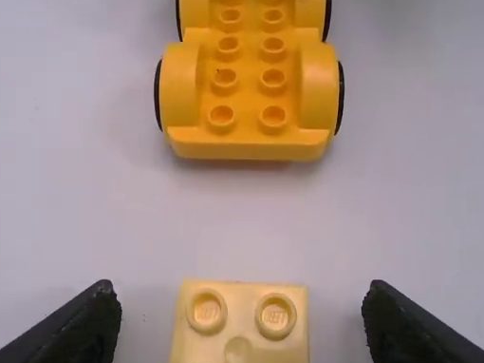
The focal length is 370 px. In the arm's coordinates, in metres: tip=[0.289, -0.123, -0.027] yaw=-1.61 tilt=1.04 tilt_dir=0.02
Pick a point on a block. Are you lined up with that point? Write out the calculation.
Block: at (240, 339)
Spot straight below the gripper: (238, 301)
Gap right in the picture ~ 0.001 m
Gap up in the picture ~ -0.010 m
Picture right, in the arm's axes = (cos(yaw), sin(yaw)) = (cos(-1.61), sin(-1.61)) = (-0.039, -0.999)
Picture up, in the arm's axes = (-sin(yaw), cos(yaw)) = (0.999, -0.039)
Move = gap right * picture right + gap up * picture up = 0.001 * (-0.039, -0.999) + (-0.010) * (0.999, -0.039) = (-0.010, -0.001) m
New position = tip + move = (0.289, -0.123) + (-0.010, -0.001) = (0.279, -0.124) m
Length of the move = sqrt((-0.010)**2 + (-0.001)**2) = 0.010 m
Lined up (within 0.02 m)? 0.010 < 0.02, so yes
